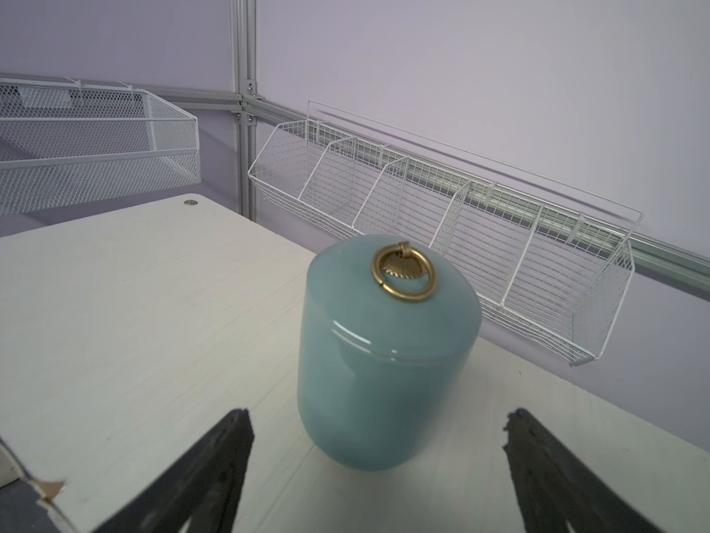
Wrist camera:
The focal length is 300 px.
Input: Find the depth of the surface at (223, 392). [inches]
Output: 6.3 inches.
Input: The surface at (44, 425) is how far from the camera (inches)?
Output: 5.5 inches.
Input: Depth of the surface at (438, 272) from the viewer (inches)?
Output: 4.6 inches.
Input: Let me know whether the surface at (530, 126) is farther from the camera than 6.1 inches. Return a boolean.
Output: True
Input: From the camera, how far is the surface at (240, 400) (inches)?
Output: 6.2 inches.
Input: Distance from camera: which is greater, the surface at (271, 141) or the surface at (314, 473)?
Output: The surface at (271, 141).
